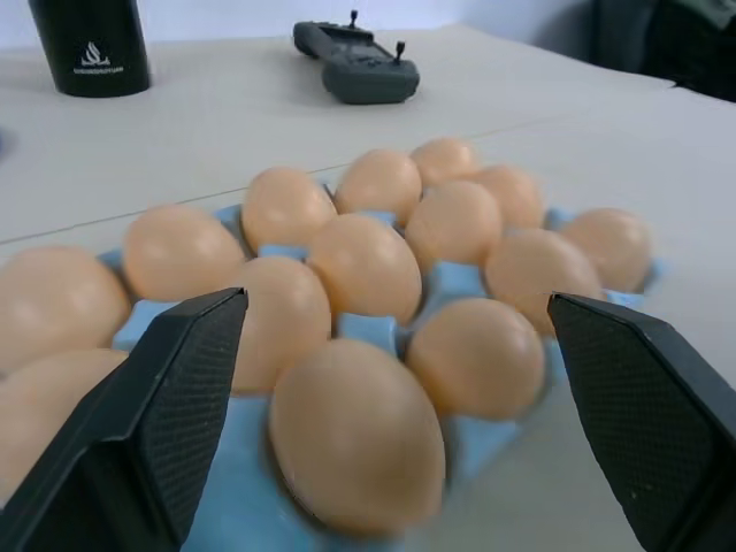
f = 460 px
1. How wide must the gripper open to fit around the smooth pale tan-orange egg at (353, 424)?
Just about 4.0 centimetres.
